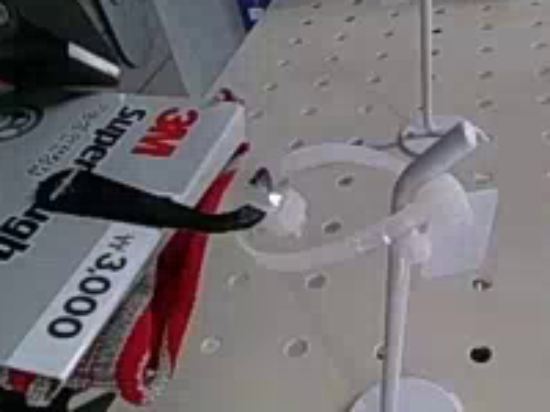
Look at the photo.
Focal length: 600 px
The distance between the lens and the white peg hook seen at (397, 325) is 12 centimeters.
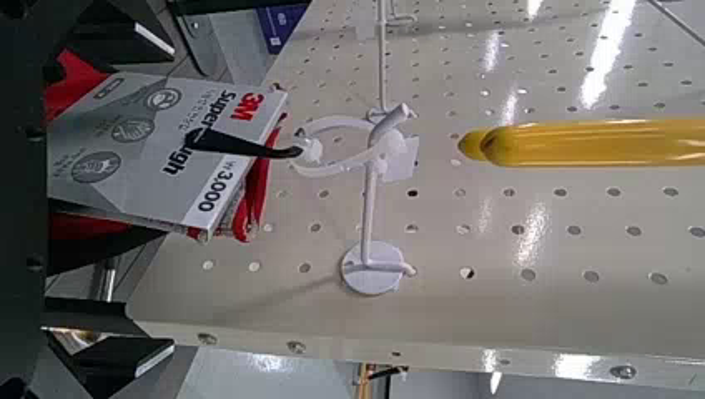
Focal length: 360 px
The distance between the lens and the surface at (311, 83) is 35 centimeters.
